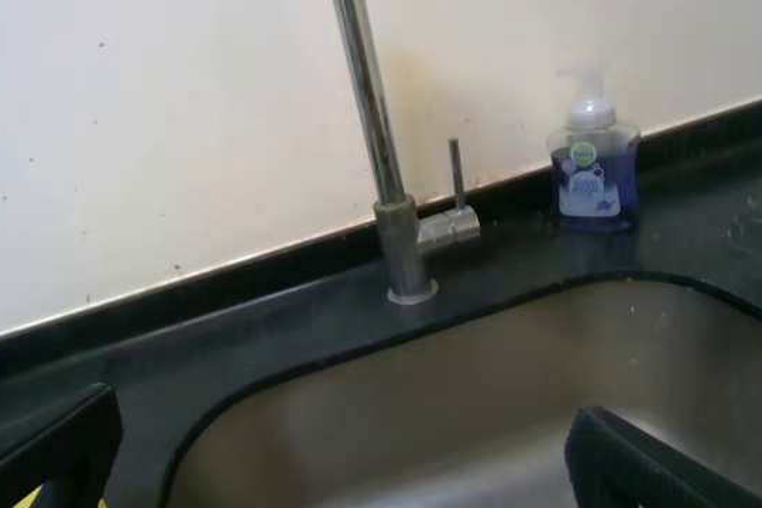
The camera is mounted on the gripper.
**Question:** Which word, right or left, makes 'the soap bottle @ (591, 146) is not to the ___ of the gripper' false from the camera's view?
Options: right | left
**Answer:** right

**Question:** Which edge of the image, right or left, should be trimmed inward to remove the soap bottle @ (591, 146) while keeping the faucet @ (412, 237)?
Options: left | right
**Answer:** right

